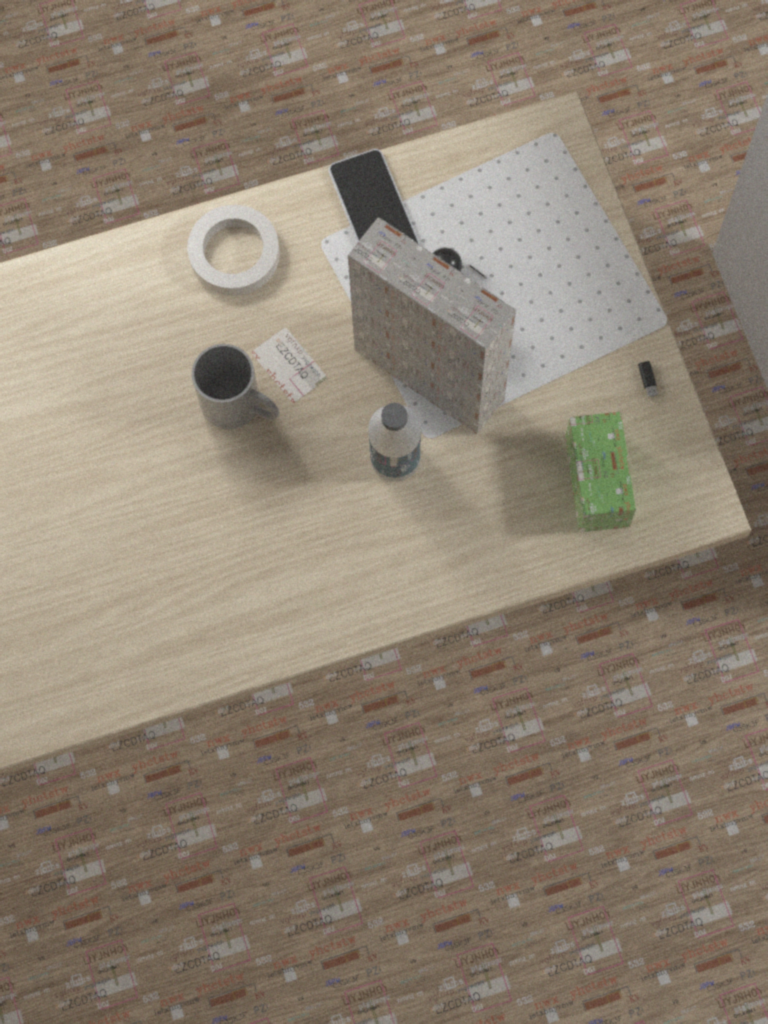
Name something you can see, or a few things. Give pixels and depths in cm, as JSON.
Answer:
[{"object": "card", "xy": [289, 365], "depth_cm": 243.4}]

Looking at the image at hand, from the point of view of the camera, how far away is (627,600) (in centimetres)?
309.1

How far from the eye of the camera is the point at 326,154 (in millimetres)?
3325

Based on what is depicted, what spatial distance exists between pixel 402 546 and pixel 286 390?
9.66 inches

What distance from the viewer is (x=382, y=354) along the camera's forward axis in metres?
2.381

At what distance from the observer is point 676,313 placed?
3232 mm

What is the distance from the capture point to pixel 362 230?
2.476 meters

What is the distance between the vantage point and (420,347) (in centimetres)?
226.9

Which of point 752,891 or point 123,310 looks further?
point 752,891

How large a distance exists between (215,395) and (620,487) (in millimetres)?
510

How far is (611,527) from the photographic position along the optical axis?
2.359 m

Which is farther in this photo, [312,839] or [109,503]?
[312,839]

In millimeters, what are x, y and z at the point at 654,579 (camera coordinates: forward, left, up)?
(3100, -425, -106)

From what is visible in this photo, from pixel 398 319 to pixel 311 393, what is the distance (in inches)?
8.89

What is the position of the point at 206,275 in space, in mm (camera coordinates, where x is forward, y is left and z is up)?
(2445, 220, 293)

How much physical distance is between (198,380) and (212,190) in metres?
1.011

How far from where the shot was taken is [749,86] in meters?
3.352

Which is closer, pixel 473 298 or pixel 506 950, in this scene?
pixel 473 298
